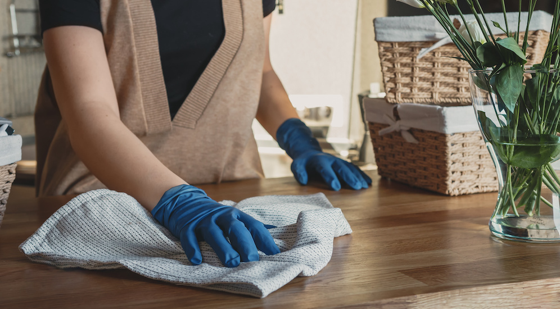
Q1. Looking at the blue rubber glove @ column 212, row 226, how wide is it in mm?
A1. 89

Q2. What's nearer the camera in this picture, the textured white towel @ column 163, row 254 or the wicker basket @ column 436, row 70?
A2. textured white towel

Q3. The blue rubber glove @ column 212, row 226 is how far from the textured white towel @ column 163, row 254 in mm?
A3. 75

